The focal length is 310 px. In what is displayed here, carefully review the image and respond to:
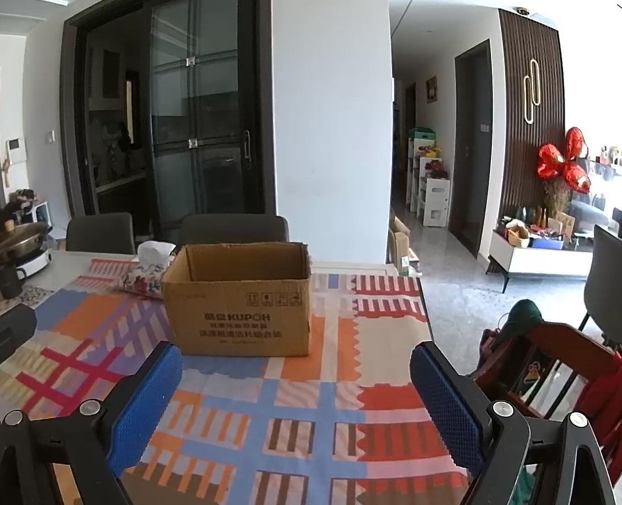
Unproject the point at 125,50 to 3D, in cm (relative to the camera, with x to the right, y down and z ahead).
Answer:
(-194.1, -218.4, 231.0)

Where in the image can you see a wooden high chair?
[576, 347]

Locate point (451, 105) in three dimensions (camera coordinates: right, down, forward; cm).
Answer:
(169.4, -174.8, 309.8)

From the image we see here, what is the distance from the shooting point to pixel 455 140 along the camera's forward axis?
10.215 ft

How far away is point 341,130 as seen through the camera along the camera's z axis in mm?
1438

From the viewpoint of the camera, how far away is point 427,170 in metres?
3.61

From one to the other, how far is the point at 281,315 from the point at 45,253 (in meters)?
0.95

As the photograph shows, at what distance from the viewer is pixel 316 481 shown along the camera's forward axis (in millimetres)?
282

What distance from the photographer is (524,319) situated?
47.4cm

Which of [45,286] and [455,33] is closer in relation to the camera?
[45,286]

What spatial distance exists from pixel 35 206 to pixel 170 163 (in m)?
1.21

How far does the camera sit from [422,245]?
3.04 metres

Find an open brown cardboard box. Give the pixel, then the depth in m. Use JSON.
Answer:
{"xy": [240, 298], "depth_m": 0.440}

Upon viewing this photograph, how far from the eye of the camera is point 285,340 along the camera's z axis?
18.78 inches

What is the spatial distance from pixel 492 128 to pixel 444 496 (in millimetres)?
2795

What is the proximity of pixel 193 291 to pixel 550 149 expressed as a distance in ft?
8.71

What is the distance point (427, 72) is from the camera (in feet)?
12.14

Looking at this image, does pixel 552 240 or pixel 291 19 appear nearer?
pixel 291 19

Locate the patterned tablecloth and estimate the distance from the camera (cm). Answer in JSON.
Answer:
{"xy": [292, 416], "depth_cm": 37.8}

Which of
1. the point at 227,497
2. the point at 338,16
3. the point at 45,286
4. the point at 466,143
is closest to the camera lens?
the point at 227,497
